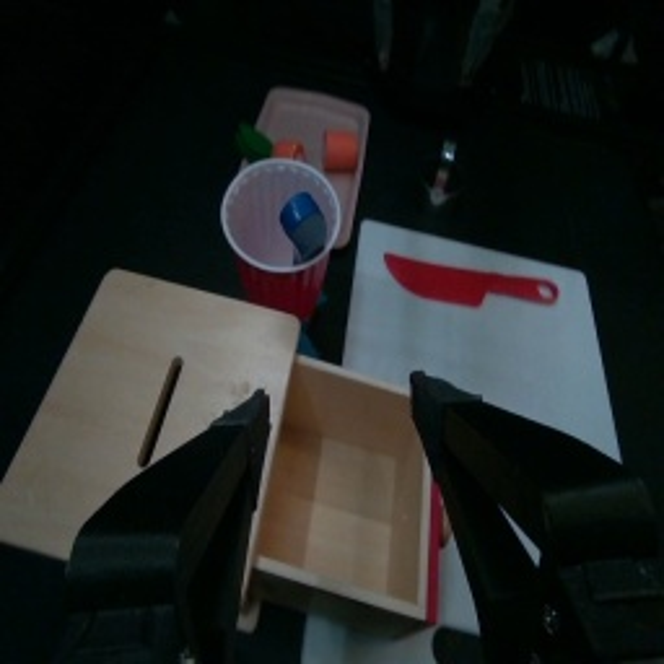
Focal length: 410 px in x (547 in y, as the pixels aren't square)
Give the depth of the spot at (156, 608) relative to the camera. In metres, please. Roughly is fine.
0.07
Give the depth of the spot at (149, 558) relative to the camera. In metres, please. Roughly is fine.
0.07
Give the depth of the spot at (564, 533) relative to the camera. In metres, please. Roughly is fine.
0.07
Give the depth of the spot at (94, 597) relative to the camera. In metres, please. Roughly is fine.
0.07
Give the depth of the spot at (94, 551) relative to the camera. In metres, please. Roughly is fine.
0.07
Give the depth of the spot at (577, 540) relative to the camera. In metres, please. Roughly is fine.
0.07
